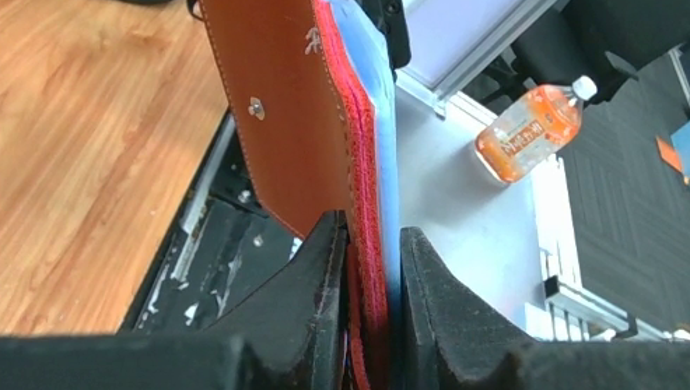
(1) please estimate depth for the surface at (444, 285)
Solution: I'd say 9.8 cm.
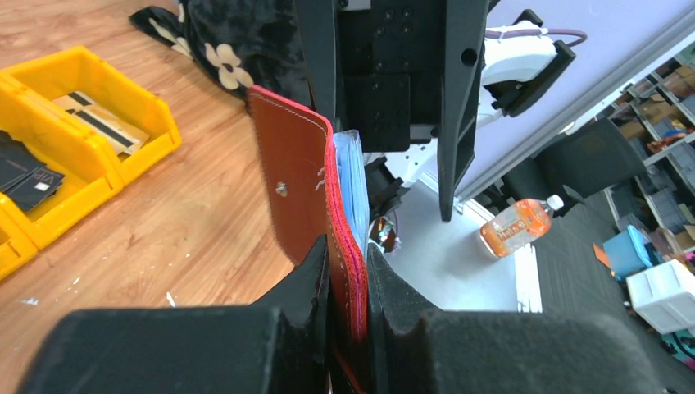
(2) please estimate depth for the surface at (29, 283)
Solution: I'd say 38.2 cm.
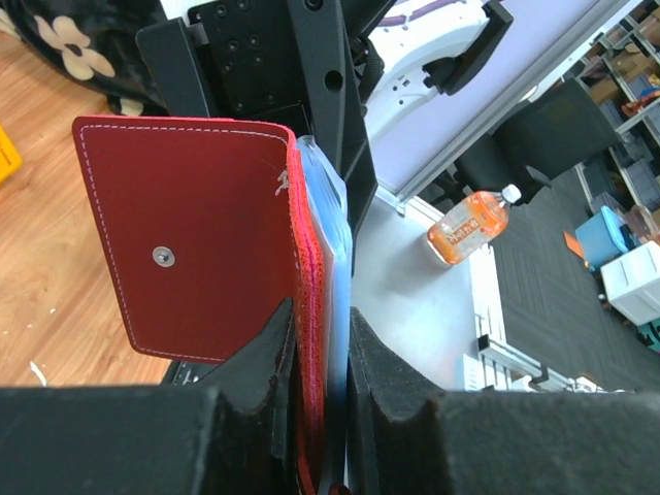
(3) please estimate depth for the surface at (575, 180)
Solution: I'd say 493.2 cm.
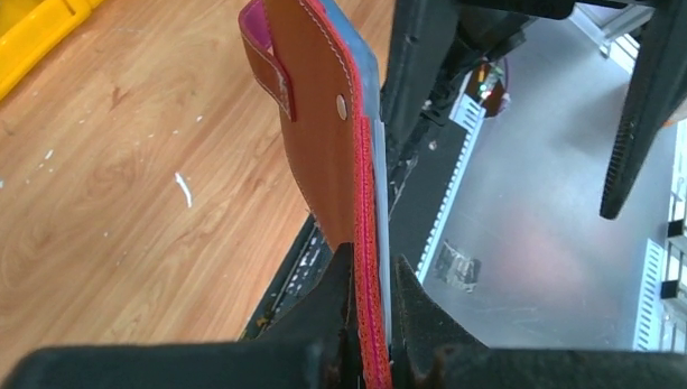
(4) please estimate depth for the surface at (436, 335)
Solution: I'd say 8.1 cm.
